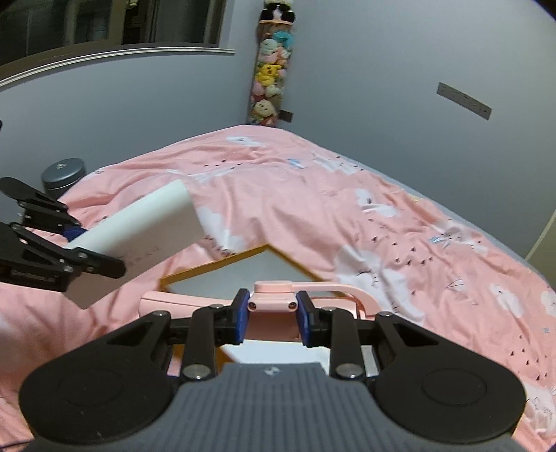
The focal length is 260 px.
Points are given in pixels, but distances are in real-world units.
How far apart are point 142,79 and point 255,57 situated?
1.014m

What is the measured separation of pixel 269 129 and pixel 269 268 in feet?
2.574

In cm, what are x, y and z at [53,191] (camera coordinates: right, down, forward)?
(-91.4, -17.8, 76.9)

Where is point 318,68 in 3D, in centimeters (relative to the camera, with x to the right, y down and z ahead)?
(31.0, -119.3, 157.4)

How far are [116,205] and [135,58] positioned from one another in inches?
44.79

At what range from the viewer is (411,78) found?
4.066 feet

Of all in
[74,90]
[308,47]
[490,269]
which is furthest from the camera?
[308,47]

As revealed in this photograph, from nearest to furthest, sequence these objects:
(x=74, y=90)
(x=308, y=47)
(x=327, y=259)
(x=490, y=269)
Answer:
1. (x=327, y=259)
2. (x=490, y=269)
3. (x=74, y=90)
4. (x=308, y=47)

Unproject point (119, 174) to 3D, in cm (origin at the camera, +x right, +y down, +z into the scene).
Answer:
(-41.7, -16.2, 59.1)

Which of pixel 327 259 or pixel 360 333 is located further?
pixel 327 259

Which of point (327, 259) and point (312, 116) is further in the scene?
point (312, 116)

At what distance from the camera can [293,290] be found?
0.441ft

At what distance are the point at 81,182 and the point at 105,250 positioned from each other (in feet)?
1.626

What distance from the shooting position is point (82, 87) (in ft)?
2.869

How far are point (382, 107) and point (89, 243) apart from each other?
1741mm

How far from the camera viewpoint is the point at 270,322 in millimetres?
122

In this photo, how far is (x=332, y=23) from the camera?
1338 millimetres

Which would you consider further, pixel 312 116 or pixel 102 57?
pixel 312 116

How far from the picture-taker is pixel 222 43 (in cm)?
146.4

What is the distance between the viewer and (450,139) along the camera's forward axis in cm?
124.2

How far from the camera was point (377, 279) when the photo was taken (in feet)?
1.520

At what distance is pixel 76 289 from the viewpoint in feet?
0.605

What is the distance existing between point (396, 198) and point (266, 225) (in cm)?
47.8
